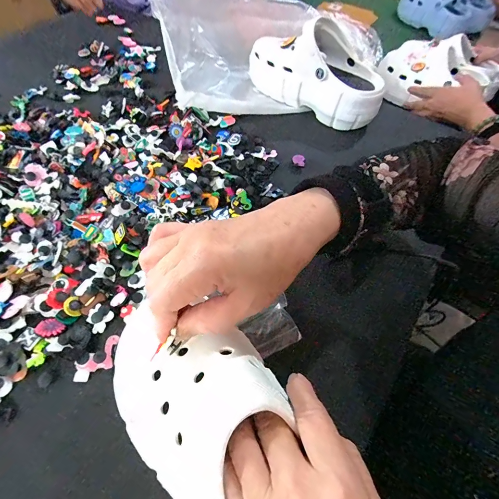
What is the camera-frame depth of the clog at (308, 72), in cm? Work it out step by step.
Opposite edges: (255, 41), (382, 103)
Physical span across the view ≈ 23.7 cm
Span in the image = sqrt((382 - 255)^2 + (103 - 41)^2) = 141 px
Focal length ≈ 290 px
Distance from the camera = focal length * physical span / span in the image = 290 * 23.7 / 141 = 48.7 cm
